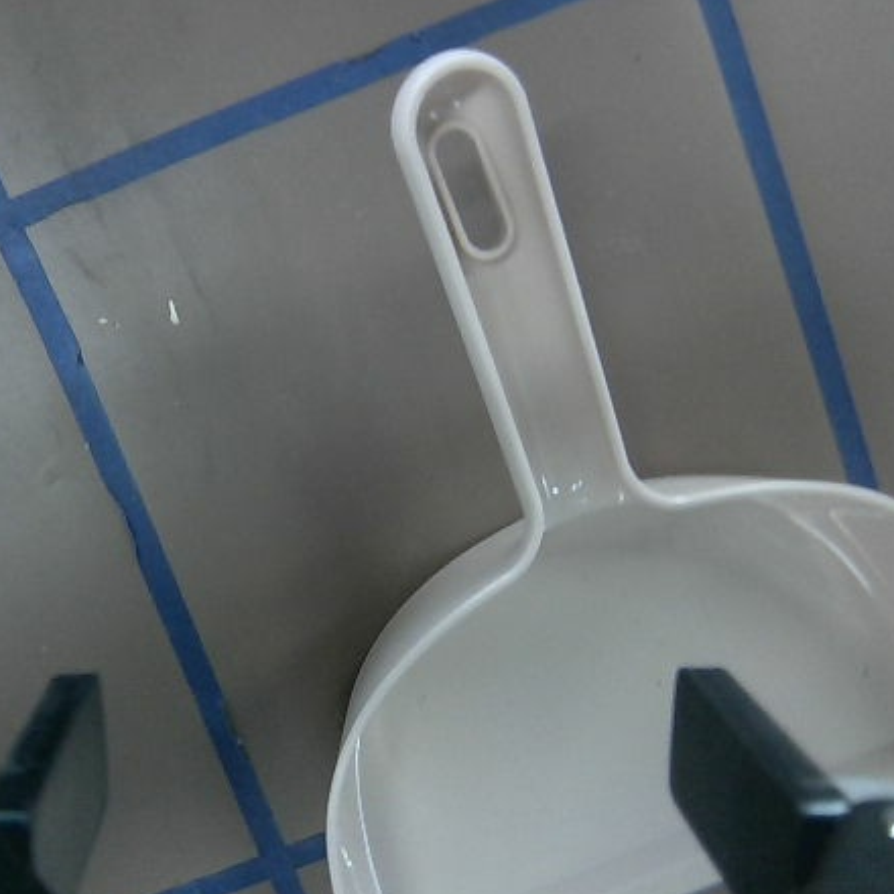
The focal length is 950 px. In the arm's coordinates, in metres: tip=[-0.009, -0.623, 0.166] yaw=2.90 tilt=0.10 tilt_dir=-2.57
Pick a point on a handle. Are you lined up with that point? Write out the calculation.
Handle: pixel (462, 120)
Where the gripper would land: (331, 497)
Gap right in the image: about 0.028 m
Gap up in the image: about 0.107 m
Image right, in the arm's axes = (cos(yaw), sin(yaw)) = (cos(2.90), sin(2.90)) = (-0.971, 0.239)
Image up, in the arm's axes = (-sin(yaw), cos(yaw)) = (-0.239, -0.971)
Move = gap right * image right + gap up * image up = 0.028 * (-0.971, 0.239) + 0.107 * (-0.239, -0.971) = (-0.053, -0.097) m
New position = tip + move = (-0.009, -0.623) + (-0.053, -0.097) = (-0.062, -0.720) m
Distance to move = sqrt((-0.053)^2 + (-0.097)^2) = 0.111 m
Lined up (within 0.02 m)? 0.111 >= 0.02, so no
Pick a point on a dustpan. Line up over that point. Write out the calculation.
Dustpan: pixel (502, 807)
Where the gripper would land: (331, 497)
Gap right in the image: about 0.060 m
Gap up in the image: about -0.112 m
Image right, in the arm's axes = (cos(yaw), sin(yaw)) = (cos(2.90), sin(2.90)) = (-0.971, 0.239)
Image up, in the arm's axes = (-sin(yaw), cos(yaw)) = (-0.239, -0.971)
Move = gap right * image right + gap up * image up = 0.060 * (-0.971, 0.239) + (-0.112) * (-0.239, -0.971) = (-0.031, 0.123) m
New position = tip + move = (-0.009, -0.623) + (-0.031, 0.123) = (-0.040, -0.500) m
Distance to move = sqrt((-0.031)^2 + 0.123^2) = 0.127 m
Lined up before moving (within 0.02 m)? 0.127 >= 0.02, so no
